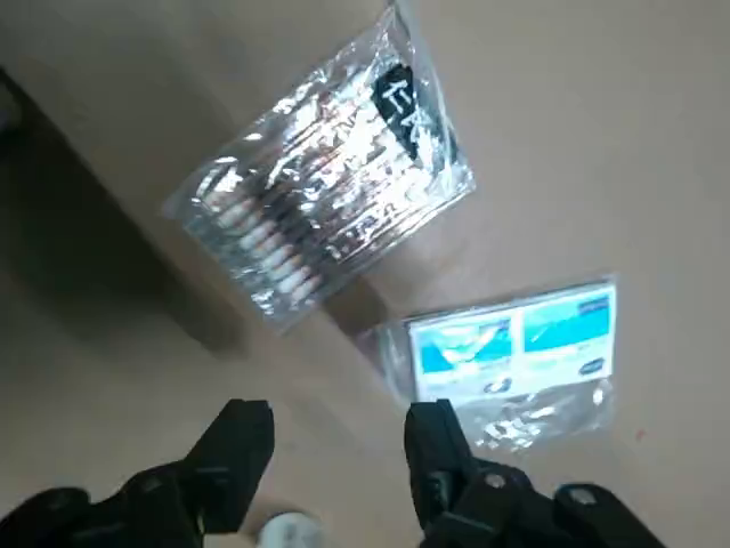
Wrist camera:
The distance between the lens and the spot at pixel (569,58) is 17.4 centimetres.
Seen from the camera, the spot at pixel (105,386) lies at a depth of 20.0 centimetres.
The distance separating the spot at pixel (33,273) and the spot at pixel (569,58) is roughly 23.3 centimetres.
Between the spot at pixel (33,273) and the spot at pixel (82,472), the one more in the foreground is the spot at pixel (33,273).
Between the spot at pixel (382,512) and the spot at pixel (37,158), the more distant from the lens is the spot at pixel (382,512).
The photo places the spot at pixel (245,183) at a depth of 17.6 centimetres.
The 3D distance between the spot at pixel (245,183) and the spot at pixel (105,386) comes to 11.5 centimetres.
